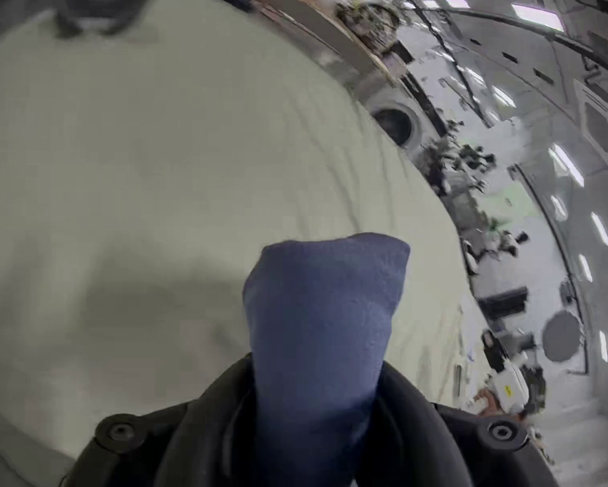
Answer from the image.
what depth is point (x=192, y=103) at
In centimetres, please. approximately 26 centimeters
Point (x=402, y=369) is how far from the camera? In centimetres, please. approximately 43 centimeters
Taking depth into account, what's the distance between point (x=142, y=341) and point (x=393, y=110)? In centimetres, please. approximately 169 centimeters
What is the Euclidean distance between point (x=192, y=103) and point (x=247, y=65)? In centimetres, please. approximately 21 centimeters
